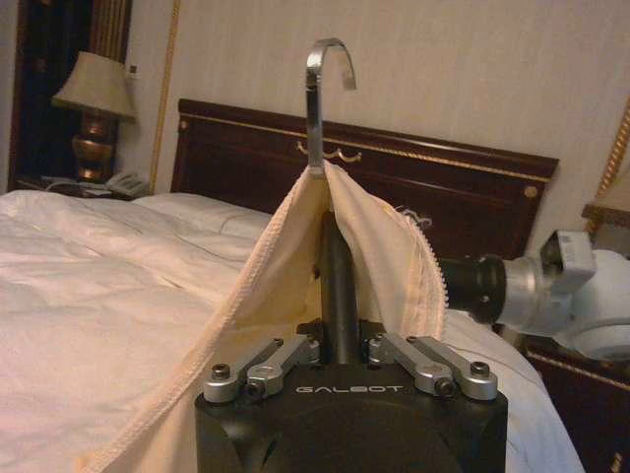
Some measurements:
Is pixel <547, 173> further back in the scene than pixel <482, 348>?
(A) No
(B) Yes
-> B
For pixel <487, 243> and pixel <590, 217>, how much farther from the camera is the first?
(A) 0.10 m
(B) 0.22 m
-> B
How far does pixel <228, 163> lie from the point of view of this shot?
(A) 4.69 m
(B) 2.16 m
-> B
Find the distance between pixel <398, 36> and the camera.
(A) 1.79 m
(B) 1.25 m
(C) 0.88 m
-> A
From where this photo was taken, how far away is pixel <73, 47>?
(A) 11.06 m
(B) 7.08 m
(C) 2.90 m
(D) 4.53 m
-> C
